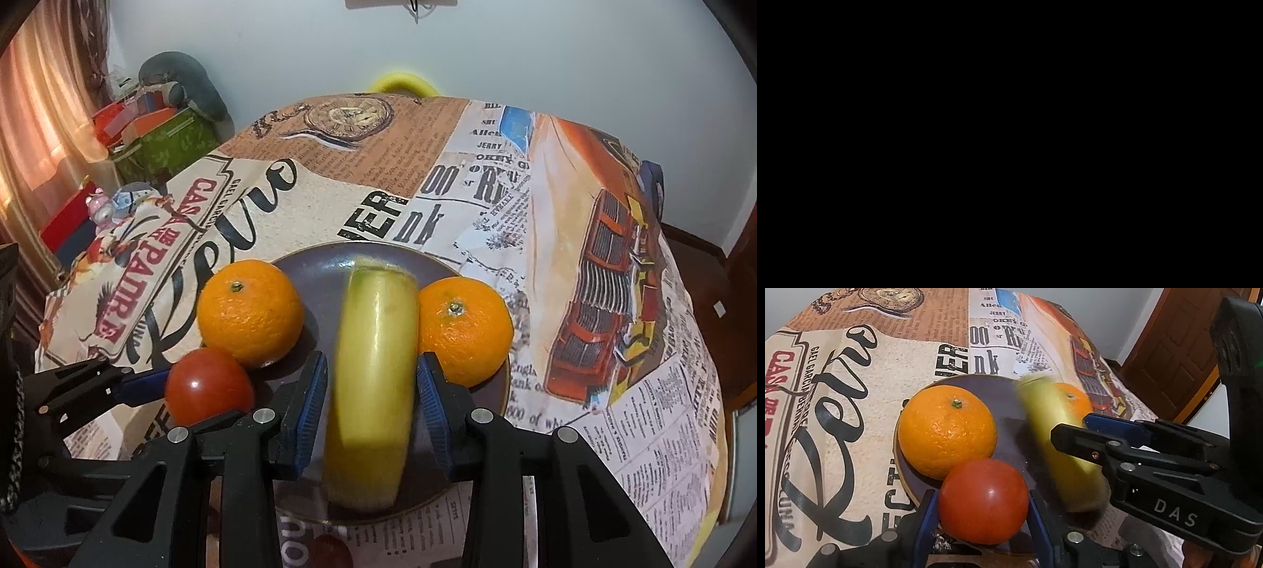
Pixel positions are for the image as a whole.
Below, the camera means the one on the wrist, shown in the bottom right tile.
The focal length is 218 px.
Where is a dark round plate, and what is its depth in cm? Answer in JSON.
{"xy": [983, 386], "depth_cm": 22.9}
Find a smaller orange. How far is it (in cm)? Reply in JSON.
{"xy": [1075, 398], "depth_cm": 19.4}
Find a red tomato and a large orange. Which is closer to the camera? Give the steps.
Red tomato: pixel (983, 500), depth ≈ 9.4 cm
Large orange: pixel (947, 432), depth ≈ 12.4 cm
Compare the depths: 9.4 < 12.4
Closer: red tomato
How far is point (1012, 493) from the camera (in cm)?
9.8
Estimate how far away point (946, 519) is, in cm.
10.0
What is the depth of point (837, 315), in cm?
24.3
